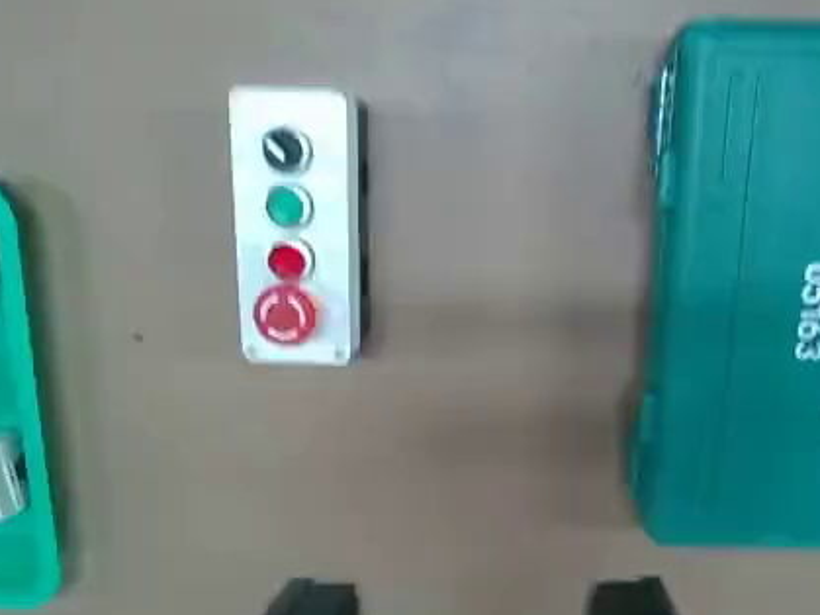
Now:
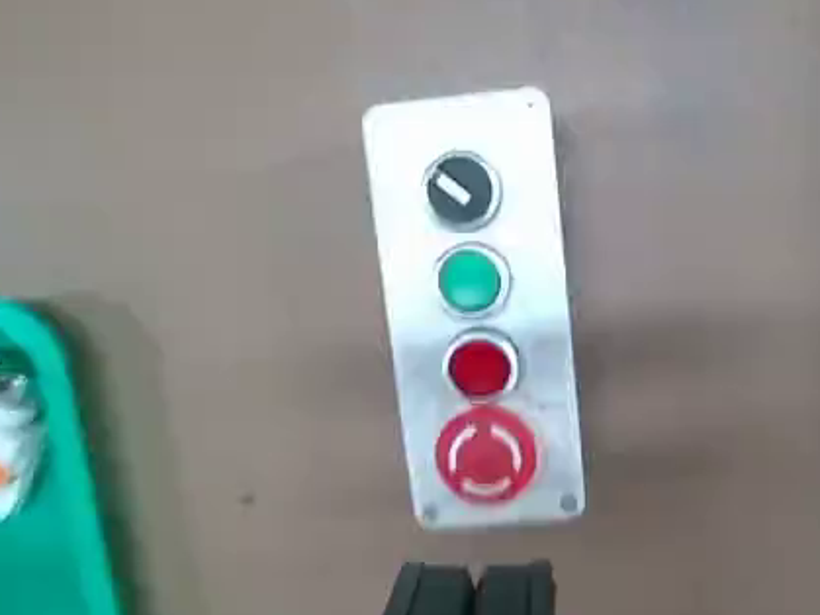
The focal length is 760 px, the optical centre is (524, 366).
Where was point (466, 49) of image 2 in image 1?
[314, 50]
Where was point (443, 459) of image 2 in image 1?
[257, 314]
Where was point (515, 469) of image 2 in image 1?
[300, 325]
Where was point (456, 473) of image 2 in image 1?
[265, 323]
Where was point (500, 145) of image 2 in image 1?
[312, 126]
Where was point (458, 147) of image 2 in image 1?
[286, 124]
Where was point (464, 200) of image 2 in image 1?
[282, 157]
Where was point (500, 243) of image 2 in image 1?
[307, 186]
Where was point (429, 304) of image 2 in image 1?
[259, 218]
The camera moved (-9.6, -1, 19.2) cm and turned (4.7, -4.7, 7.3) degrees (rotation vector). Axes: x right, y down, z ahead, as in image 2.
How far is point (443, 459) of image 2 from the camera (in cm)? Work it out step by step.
Match in image 1: (257, 314)
Lens distortion: small
With the camera's turn undone = (257, 314) rotated by (-4.7, 4.7, -7.3) degrees = (325, 406)
Shift in x = 325 - 443 = -118 px
Pixels from centre = 325 - 524 = -199 px
Depth = (focal length * move right - pixels from centre * move ahead) / shift = (760 * (-9.6) - (-199) * 19.2) / (-118) = (-7296 - (-3820.8)) / (-118) = -3475.2 / (-118) = 29.5 cm
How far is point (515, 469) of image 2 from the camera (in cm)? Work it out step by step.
Match in image 1: (300, 325)
Lens distortion: small
With the camera's turn undone = (300, 325) rotated by (-4.7, 4.7, -7.3) degrees = (367, 412)
Shift in x = 367 - 515 = -148 px
Pixels from centre = 367 - 524 = -157 px
Depth = (focal length * move right - pixels from centre * move ahead) / shift = (760 * (-9.6) - (-157) * 19.2) / (-148) = (-7296 - (-3014.4)) / (-148) = -4281.6 / (-148) = 28.9 cm
